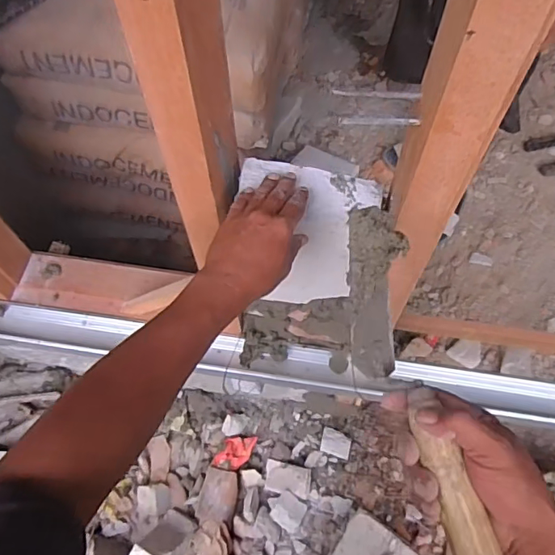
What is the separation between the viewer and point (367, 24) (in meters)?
1.888

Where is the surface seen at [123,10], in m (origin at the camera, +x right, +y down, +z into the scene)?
(-0.110, -0.190, 0.364)

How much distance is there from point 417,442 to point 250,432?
3.234 ft

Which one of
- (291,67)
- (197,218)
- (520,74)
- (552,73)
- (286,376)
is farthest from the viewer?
(552,73)

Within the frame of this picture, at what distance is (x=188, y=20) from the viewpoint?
0.384 metres

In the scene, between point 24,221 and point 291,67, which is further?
point 291,67

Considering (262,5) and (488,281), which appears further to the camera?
(488,281)

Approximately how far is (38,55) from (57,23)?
7.4 cm

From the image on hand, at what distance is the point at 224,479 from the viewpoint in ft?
4.086

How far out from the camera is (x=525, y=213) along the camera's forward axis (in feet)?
5.140

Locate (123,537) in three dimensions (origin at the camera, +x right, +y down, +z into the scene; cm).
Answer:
(-37.3, 62.9, 123.0)

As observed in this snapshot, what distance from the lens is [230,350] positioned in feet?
2.991

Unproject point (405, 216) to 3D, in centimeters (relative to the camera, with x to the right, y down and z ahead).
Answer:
(13.0, -6.3, 51.6)

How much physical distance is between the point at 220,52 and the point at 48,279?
2.028 feet

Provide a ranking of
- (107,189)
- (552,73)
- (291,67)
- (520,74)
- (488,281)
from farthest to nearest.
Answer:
(552,73) > (291,67) > (488,281) > (107,189) > (520,74)

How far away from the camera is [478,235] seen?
1538 mm

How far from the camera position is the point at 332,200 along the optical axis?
604 mm

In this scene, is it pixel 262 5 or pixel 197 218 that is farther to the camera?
pixel 262 5

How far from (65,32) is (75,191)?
468 millimetres

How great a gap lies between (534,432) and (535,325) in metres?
0.309

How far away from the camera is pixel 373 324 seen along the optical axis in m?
0.440

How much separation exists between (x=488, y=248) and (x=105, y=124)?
1112mm

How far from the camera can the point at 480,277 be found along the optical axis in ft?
4.866
